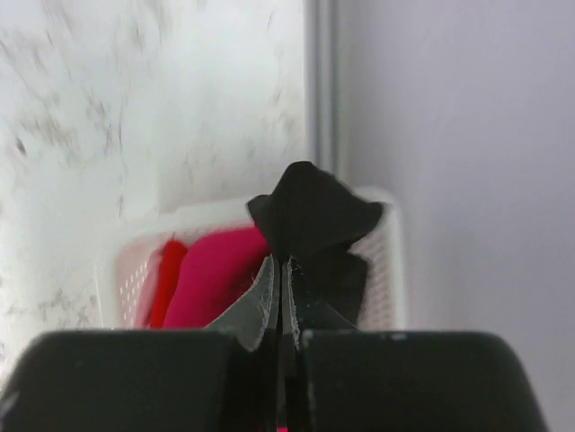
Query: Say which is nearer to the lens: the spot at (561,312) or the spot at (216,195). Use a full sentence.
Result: In this photo, of the spot at (561,312) and the spot at (216,195), the one closer to the camera is the spot at (561,312).
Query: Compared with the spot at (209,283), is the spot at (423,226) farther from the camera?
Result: Yes.
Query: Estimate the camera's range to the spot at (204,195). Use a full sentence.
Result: The spot at (204,195) has a depth from the camera of 36.6 cm.
